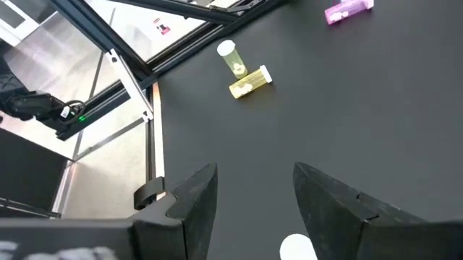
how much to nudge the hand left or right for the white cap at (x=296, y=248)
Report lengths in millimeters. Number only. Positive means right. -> +37
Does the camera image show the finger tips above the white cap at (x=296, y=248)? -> yes
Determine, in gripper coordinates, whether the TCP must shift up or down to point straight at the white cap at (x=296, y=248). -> down
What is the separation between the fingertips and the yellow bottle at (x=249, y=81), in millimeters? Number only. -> 263
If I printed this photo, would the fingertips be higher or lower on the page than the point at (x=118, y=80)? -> lower
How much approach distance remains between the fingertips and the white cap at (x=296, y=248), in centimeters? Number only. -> 4
